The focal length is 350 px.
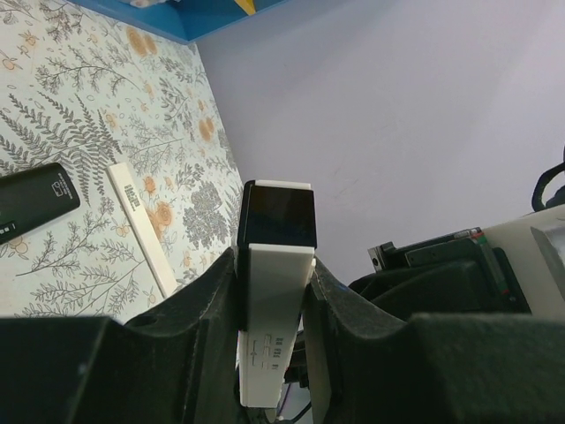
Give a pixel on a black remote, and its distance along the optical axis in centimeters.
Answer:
[31, 204], 23.6 centimeters

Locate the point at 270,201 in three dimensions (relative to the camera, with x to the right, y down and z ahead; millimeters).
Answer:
(-2, -4, 111)

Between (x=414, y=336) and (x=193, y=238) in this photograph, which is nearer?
(x=414, y=336)

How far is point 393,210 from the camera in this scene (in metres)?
0.745

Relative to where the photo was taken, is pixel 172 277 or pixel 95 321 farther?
pixel 172 277

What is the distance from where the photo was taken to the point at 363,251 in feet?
2.562

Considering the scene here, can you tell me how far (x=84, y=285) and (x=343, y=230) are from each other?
0.585 m

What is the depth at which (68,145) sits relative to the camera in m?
0.300

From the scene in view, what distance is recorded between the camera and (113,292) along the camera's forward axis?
0.306m

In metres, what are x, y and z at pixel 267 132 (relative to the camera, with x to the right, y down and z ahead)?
(-0.017, -0.179, 0.747)

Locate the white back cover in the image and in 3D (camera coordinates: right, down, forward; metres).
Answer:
(142, 228), at (-0.140, 0.014, 0.364)

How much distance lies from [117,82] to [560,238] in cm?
42.5

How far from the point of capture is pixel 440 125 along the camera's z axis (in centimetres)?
68.3

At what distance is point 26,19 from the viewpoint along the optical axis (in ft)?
0.958

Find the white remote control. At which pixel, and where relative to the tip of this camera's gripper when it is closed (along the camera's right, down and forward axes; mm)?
(275, 300), offset (1, 11, -31)

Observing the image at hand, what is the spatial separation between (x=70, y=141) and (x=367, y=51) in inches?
22.63

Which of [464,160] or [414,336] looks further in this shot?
[464,160]

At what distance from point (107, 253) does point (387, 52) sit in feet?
2.032

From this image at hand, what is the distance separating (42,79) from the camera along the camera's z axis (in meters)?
0.292

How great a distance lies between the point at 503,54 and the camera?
63.1 centimetres
